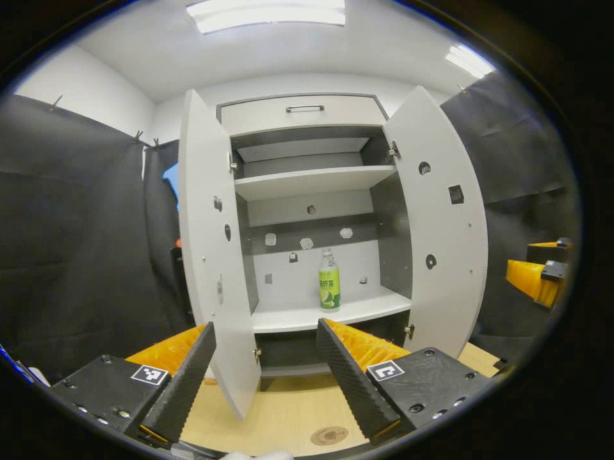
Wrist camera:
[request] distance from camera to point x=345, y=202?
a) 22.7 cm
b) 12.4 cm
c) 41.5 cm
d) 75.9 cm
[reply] d)
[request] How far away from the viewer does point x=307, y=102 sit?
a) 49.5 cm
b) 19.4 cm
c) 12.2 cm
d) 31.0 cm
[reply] a)
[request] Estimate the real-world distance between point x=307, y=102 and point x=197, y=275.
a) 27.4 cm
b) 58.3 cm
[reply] b)
